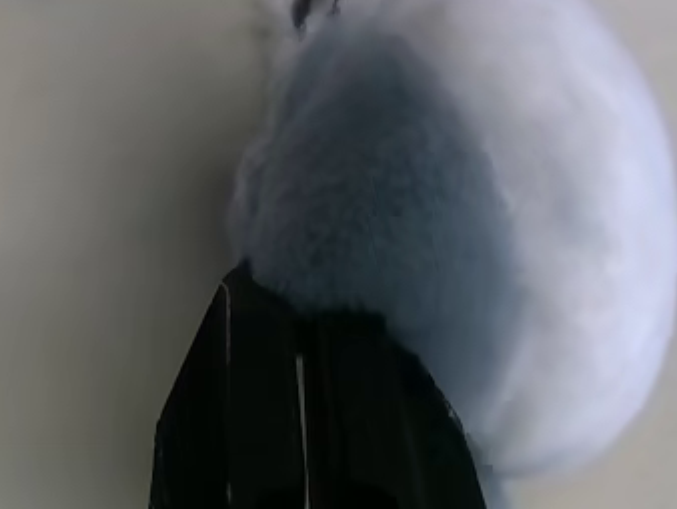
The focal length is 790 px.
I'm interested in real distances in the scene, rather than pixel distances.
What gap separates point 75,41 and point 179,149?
1.07 inches

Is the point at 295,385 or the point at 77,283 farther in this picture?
the point at 77,283

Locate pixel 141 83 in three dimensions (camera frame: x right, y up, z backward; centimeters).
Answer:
(-3.6, 3.1, -14.1)

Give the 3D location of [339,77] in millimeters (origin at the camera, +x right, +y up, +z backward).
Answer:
(0, 29, -131)

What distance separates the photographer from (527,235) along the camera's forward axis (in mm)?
130

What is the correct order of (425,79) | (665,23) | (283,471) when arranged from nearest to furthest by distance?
(283,471)
(425,79)
(665,23)

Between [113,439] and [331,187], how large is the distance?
69mm

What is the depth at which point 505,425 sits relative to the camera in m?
0.133

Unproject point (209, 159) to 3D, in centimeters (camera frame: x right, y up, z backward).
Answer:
(-2.5, 1.8, -14.8)

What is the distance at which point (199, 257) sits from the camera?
151 mm

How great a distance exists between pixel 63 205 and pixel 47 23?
1.27 inches

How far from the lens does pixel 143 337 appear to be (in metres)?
0.149

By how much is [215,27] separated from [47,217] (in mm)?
47

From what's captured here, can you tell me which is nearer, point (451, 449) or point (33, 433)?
point (451, 449)

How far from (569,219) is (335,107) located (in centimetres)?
4.2

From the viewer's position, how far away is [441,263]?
12.1 centimetres

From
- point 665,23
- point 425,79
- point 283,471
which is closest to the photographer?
point 283,471

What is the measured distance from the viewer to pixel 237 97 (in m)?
0.149

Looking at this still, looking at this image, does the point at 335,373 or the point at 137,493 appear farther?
the point at 137,493

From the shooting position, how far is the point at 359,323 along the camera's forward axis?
10.8 cm

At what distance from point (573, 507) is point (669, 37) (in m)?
0.117

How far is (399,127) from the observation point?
0.413ft

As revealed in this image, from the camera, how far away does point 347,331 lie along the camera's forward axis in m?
0.107
